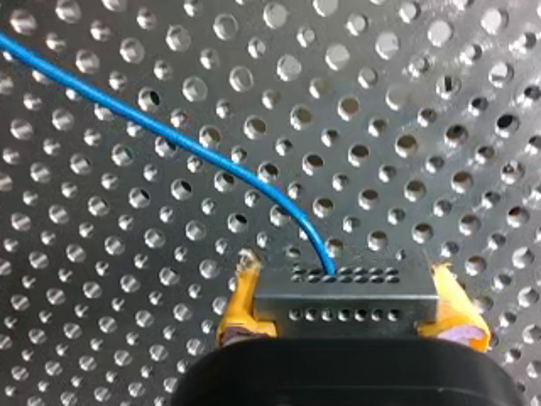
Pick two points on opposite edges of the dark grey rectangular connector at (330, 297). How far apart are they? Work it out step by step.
True size ≈ 4.3 cm
Edges: (255, 299), (436, 296)
Size in pixels = √((436 − 255)² + (299 − 296)²) = 181 px
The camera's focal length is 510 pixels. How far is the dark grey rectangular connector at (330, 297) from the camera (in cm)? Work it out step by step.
Distance from the camera = focal length × true size / size in pixels = 510 × 4.3 / 181 = 12.1 cm
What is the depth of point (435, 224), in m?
0.221
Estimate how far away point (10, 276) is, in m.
0.248
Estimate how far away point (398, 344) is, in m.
0.090
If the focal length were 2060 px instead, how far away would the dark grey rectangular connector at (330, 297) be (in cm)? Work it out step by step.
Distance from the camera = focal length × true size / size in pixels = 2060 × 4.3 / 181 = 48.9 cm
